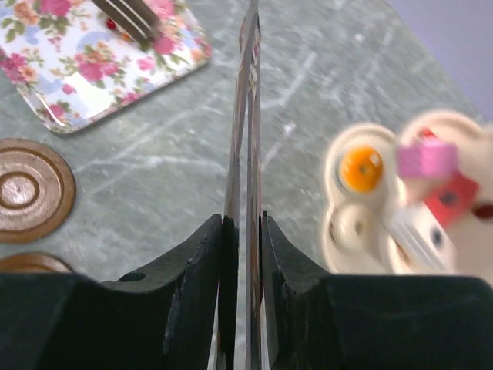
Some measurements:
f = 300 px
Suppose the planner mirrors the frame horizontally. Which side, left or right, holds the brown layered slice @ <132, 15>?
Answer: right
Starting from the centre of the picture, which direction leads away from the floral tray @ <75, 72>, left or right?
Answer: right
